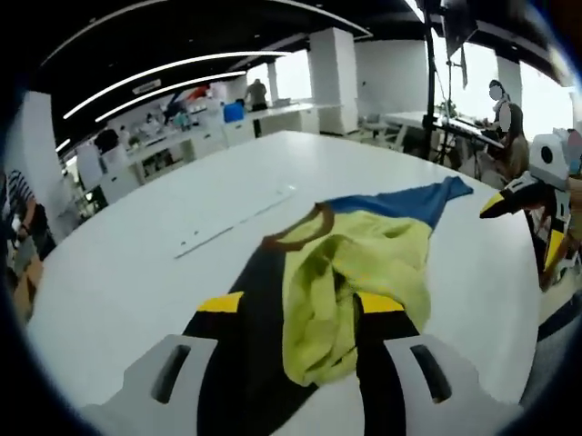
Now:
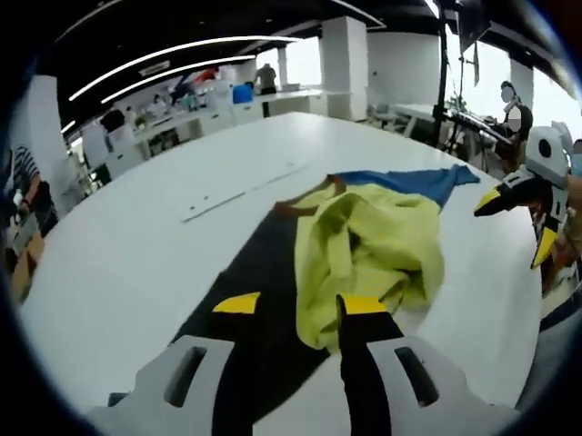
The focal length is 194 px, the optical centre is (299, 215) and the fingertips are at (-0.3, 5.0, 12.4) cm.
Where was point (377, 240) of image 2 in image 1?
[362, 279]
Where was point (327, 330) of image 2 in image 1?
[314, 367]
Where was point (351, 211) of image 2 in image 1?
[334, 252]
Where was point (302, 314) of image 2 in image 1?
[289, 352]
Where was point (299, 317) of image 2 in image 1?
[286, 355]
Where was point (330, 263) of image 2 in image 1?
[314, 306]
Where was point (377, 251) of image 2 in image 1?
[362, 289]
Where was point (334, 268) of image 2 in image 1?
[318, 311]
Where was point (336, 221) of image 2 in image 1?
[321, 262]
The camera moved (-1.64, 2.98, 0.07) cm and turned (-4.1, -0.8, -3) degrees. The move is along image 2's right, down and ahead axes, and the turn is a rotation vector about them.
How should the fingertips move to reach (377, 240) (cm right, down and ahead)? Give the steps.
Match in image 1: (362, 279)
Lens distortion: too large to triangulate
Depth ~ 17.7 cm
Right of the camera ~ 7.7 cm
Down from the camera ~ 2.4 cm
From the fingertips = (right, down, depth) - fingertips = (7.7, 2.4, 17.7) - (-0.3, 5.0, 12.4) = (8.0, -2.6, 5.3) cm
If I closed now, would that point be between the fingertips? no
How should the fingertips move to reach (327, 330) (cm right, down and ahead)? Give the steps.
Match in image 1: (314, 367)
Lens distortion: too large to triangulate
Depth ~ 15.0 cm
Right of the camera ~ 2.5 cm
Down from the camera ~ 10.3 cm
From the fingertips = (right, down, depth) - fingertips = (2.5, 10.3, 15.0) - (-0.3, 5.0, 12.4) = (2.8, 5.3, 2.6) cm
If I closed now, would that point be between the fingertips? no
